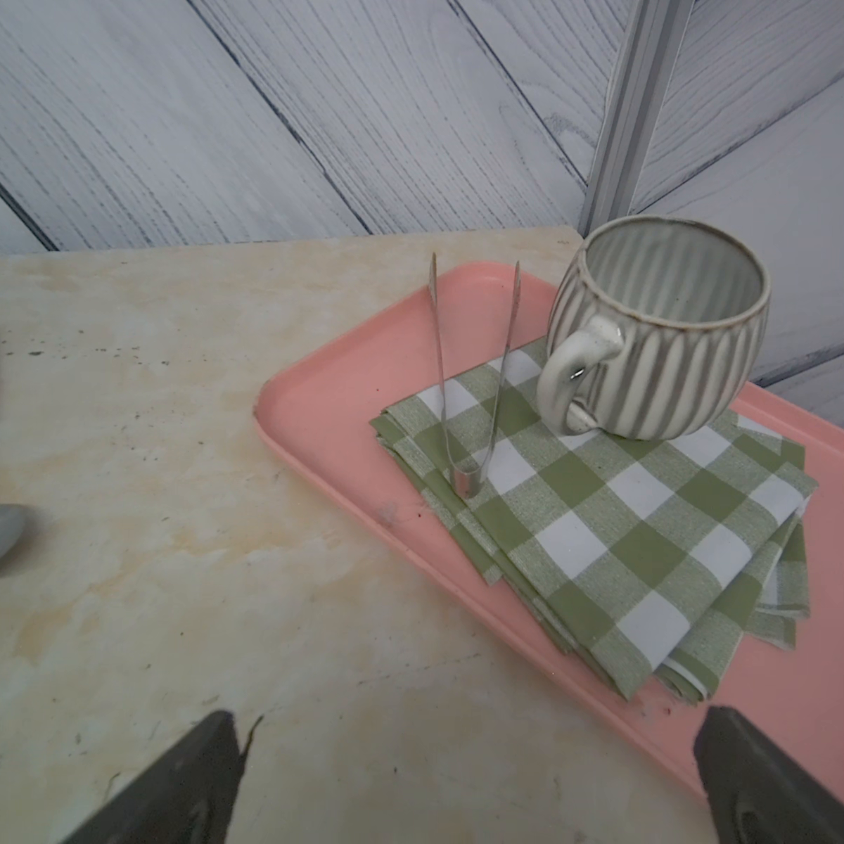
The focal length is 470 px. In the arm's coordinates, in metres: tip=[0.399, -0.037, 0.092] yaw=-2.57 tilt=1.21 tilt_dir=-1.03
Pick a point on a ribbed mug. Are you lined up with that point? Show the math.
Ribbed mug: at (660, 329)
Spot straight below the gripper: (456, 784)
Error right in the image ≈ 0.076 m
Error up in the image ≈ 0.138 m
Image right, in the arm's axes = (cos(yaw), sin(yaw)) = (cos(-2.57), sin(-2.57)) = (-0.841, -0.541)
Image up, in the arm's axes = (-sin(yaw), cos(yaw)) = (0.541, -0.841)
Move = error right × image right + error up × image up = 0.076 × (-0.841, -0.541) + 0.138 × (0.541, -0.841) = (0.011, -0.157) m
New position = tip + move = (0.399, -0.037) + (0.011, -0.157) = (0.410, -0.194) m
Distance to move = √(0.011² + (-0.157)²) = 0.157 m
Lined up (within 0.02 m)? 0.157 ≥ 0.02, so no
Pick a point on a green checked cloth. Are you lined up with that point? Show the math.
Green checked cloth: at (612, 526)
Spot straight below the gripper: (456, 784)
Error right in the image ≈ 0.063 m
Error up in the image ≈ 0.087 m
Image right, in the arm's axes = (cos(yaw), sin(yaw)) = (cos(-2.57), sin(-2.57)) = (-0.841, -0.541)
Image up, in the arm's axes = (-sin(yaw), cos(yaw)) = (0.541, -0.841)
Move = error right × image right + error up × image up = 0.063 × (-0.841, -0.541) + 0.087 × (0.541, -0.841) = (-0.006, -0.107) m
New position = tip + move = (0.399, -0.037) + (-0.006, -0.107) = (0.393, -0.144) m
Distance to move = √((-0.006)² + (-0.107)²) = 0.107 m
Lined up (within 0.02 m)? 0.107 ≥ 0.02, so no
